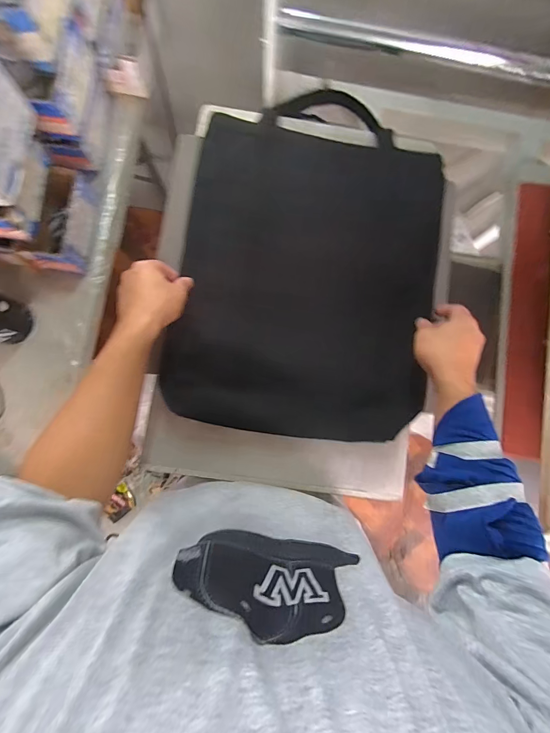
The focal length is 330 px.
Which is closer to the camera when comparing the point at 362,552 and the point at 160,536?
the point at 160,536

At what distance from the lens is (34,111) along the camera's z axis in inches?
19.04

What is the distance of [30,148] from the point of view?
492 millimetres

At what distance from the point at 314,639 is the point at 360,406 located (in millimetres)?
324

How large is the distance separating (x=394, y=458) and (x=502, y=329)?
287 mm

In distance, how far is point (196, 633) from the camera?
193 millimetres

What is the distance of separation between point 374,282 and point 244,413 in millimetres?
274

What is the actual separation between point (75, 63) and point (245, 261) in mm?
433

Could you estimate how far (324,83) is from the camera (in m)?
0.662

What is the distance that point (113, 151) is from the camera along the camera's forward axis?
2.164 ft

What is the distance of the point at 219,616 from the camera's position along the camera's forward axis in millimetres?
207

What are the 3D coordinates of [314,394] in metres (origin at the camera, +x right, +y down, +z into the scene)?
(0.061, 0.042, 0.504)

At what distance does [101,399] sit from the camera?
345mm

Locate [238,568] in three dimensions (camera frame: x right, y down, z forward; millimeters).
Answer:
(-29, 164, 268)

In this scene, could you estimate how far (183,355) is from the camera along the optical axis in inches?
18.17

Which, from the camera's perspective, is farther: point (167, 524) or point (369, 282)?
point (369, 282)

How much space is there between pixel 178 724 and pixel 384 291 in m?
0.476

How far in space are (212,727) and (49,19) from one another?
2.504 feet

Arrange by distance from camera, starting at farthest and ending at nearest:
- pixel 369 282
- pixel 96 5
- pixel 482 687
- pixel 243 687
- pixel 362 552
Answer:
1. pixel 96 5
2. pixel 369 282
3. pixel 362 552
4. pixel 482 687
5. pixel 243 687

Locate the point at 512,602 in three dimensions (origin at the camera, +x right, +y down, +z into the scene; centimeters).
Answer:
(19.0, 18.7, 26.1)

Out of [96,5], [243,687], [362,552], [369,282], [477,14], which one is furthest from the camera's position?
[477,14]

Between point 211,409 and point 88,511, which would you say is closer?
point 88,511

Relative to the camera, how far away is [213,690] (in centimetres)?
16.6
